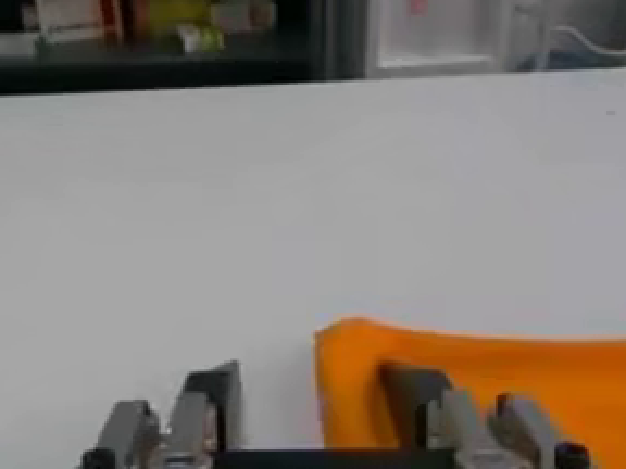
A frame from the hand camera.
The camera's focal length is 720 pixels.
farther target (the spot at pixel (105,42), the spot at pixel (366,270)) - the spot at pixel (105,42)
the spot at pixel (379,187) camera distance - 12.2 inches
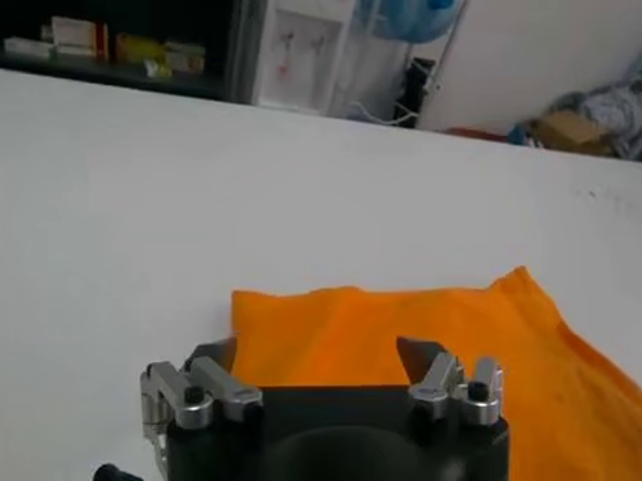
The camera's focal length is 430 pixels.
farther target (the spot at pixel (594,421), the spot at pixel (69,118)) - the spot at pixel (69,118)
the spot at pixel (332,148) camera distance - 22.1 inches
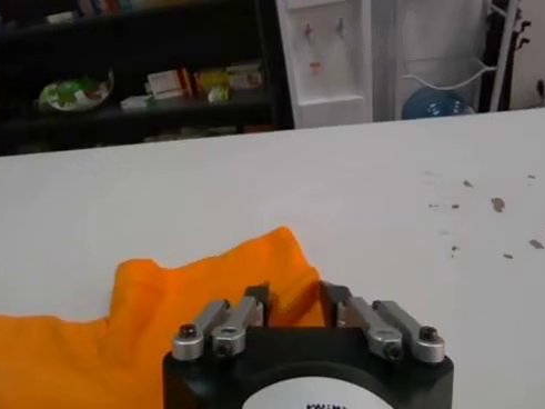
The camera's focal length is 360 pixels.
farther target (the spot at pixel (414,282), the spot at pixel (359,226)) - the spot at pixel (359,226)
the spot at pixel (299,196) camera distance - 12.4 inches
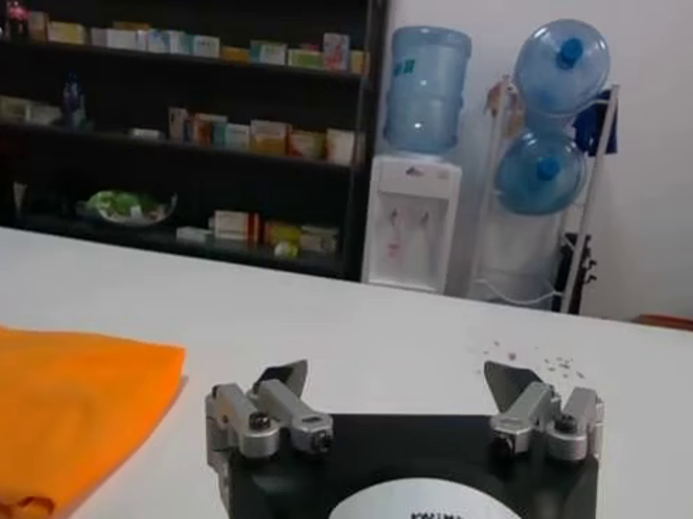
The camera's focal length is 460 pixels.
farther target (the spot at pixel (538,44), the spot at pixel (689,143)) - the spot at pixel (689,143)
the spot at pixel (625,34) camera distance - 62.6 inches
